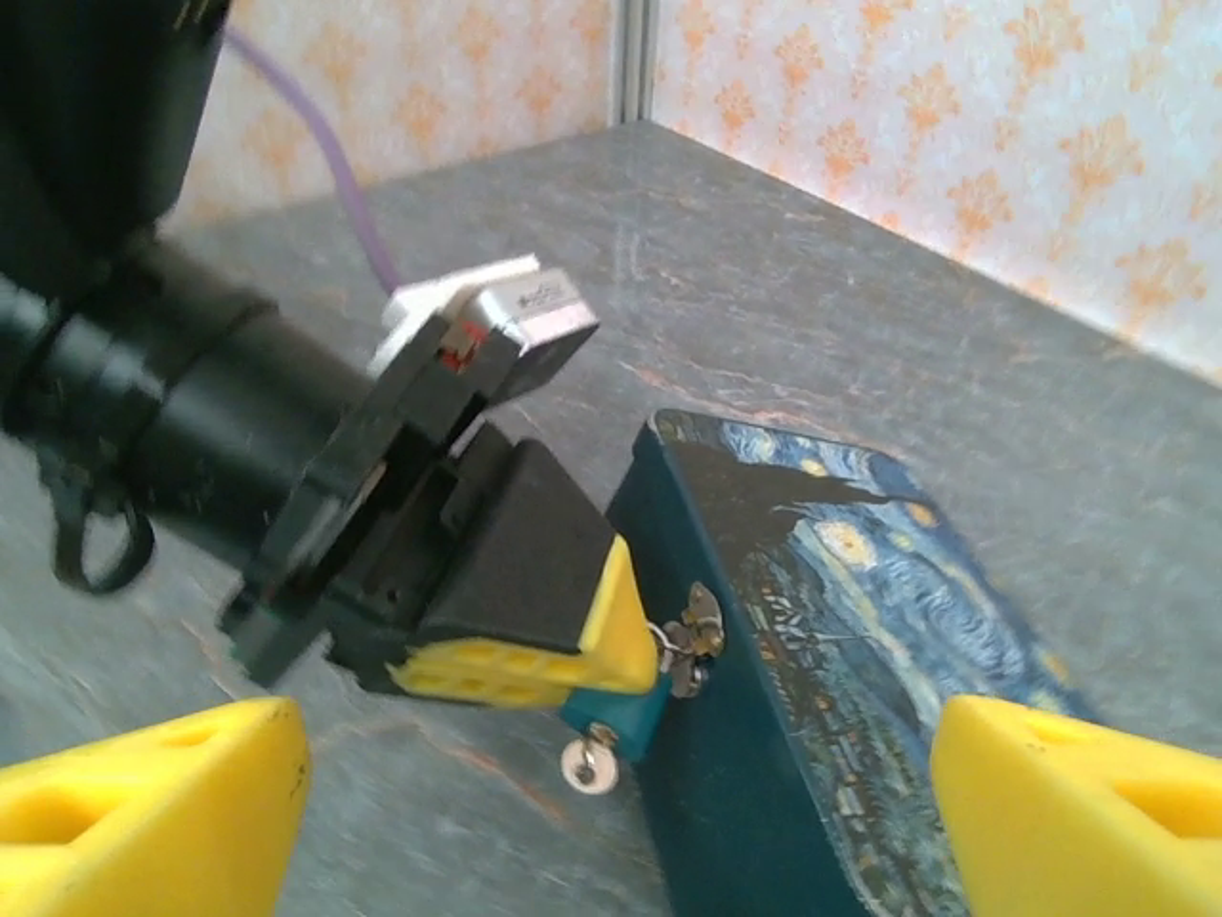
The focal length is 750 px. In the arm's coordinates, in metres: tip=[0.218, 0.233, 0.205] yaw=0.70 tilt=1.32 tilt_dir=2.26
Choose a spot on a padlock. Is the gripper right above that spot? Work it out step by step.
Padlock: pixel (623, 719)
Spot straight below the gripper: below the image
Offset right in the image ~ 0.002 m
Offset up in the image ~ 0.054 m
Image right, in the arm's axes = (cos(yaw), sin(yaw)) = (cos(0.70), sin(0.70)) = (0.765, 0.644)
Image up, in the arm's axes = (-sin(yaw), cos(yaw)) = (-0.644, 0.765)
Move = offset right * image right + offset up * image up = 0.002 * (0.765, 0.644) + 0.054 * (-0.644, 0.765) = (-0.033, 0.043) m
Target = tip + move = (0.218, 0.233) + (-0.033, 0.043) = (0.185, 0.276) m
Distance to move = sqrt((-0.033)**2 + 0.043**2) = 0.054 m
Lined up (within 0.02 m)? 0.054 >= 0.02, so no
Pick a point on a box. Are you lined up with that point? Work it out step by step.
Box: pixel (841, 631)
Spot straight below the gripper: below the image
Offset right in the image ~ 0.067 m
Offset up in the image ~ 0.083 m
Image right, in the arm's axes = (cos(yaw), sin(yaw)) = (cos(0.70), sin(0.70)) = (0.765, 0.644)
Image up, in the arm's axes = (-sin(yaw), cos(yaw)) = (-0.644, 0.765)
Move = offset right * image right + offset up * image up = 0.067 * (0.765, 0.644) + 0.083 * (-0.644, 0.765) = (-0.002, 0.107) m
Target = tip + move = (0.218, 0.233) + (-0.002, 0.107) = (0.216, 0.340) m
Distance to move = sqrt((-0.002)**2 + 0.107**2) = 0.107 m
Lined up (within 0.02 m)? 0.107 >= 0.02, so no
